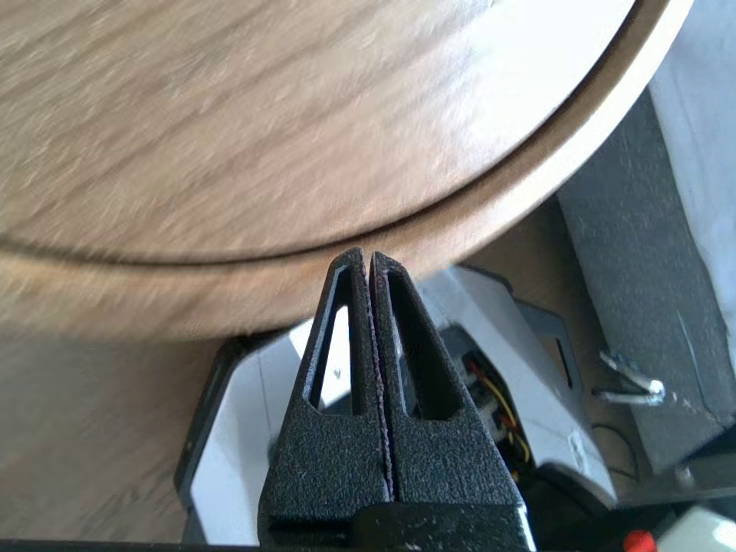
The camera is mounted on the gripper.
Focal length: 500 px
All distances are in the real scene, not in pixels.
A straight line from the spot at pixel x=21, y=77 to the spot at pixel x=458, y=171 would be 0.130 metres long.
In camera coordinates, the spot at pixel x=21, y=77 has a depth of 0.111 metres.
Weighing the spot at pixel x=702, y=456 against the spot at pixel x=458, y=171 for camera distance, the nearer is the spot at pixel x=458, y=171.
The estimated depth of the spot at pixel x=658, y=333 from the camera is 0.795 metres.
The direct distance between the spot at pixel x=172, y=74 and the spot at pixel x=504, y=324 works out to 0.575 metres.
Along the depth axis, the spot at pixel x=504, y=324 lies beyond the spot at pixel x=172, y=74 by 0.518 metres.
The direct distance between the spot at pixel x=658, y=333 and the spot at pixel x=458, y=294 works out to 0.399 metres.
